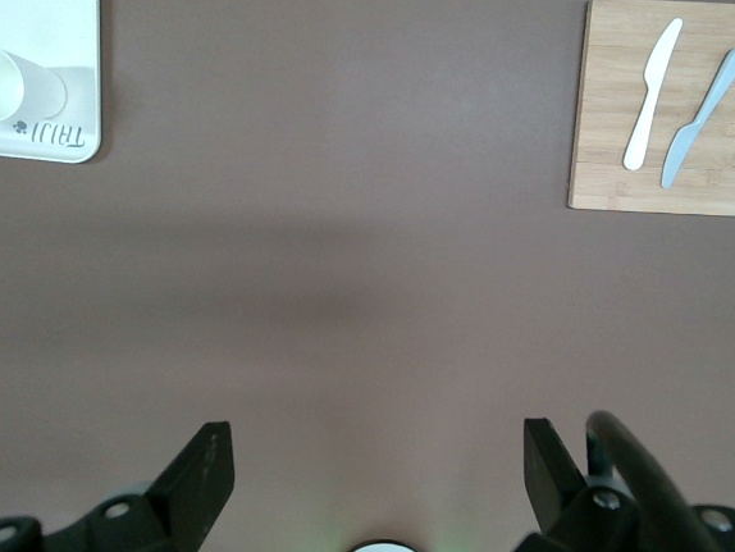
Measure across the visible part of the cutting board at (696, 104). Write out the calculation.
True size ≈ 24.0 cm
Opposite edges: (691, 213), (701, 2)
Apparent size = √((701 - 691)² + (213 - 2)²) = 211 px
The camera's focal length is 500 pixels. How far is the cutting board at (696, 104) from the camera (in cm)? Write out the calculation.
Depth = focal length × true size / apparent size = 500 × 24.0 / 211 = 56.9 cm
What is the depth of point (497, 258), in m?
0.616
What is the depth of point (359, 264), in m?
0.615
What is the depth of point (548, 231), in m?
0.611
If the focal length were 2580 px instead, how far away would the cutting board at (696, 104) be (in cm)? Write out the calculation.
Depth = focal length × true size / apparent size = 2580 × 24.0 / 211 = 293.5 cm
